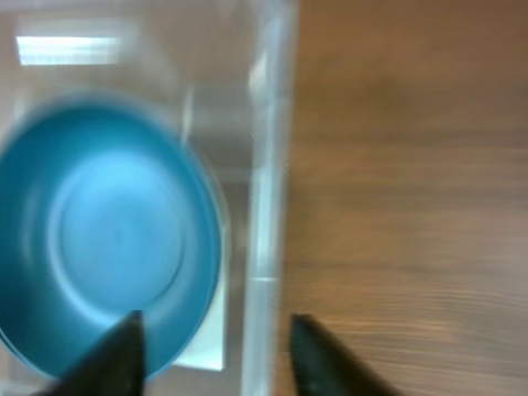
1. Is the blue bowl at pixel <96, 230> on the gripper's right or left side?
left
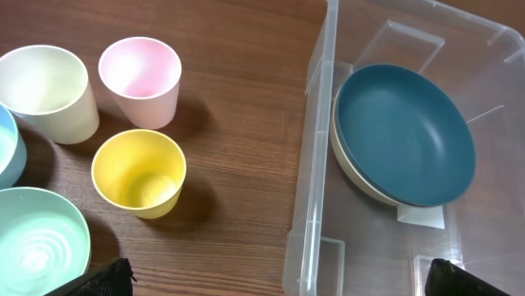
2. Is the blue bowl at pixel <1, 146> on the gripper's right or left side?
left
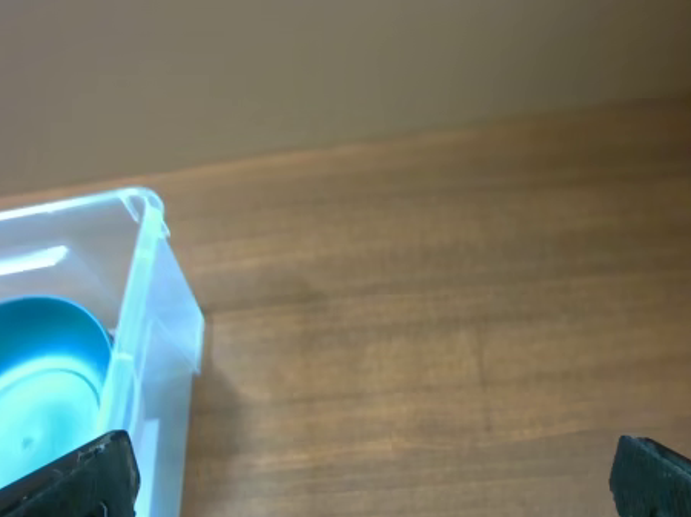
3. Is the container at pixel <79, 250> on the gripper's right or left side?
left
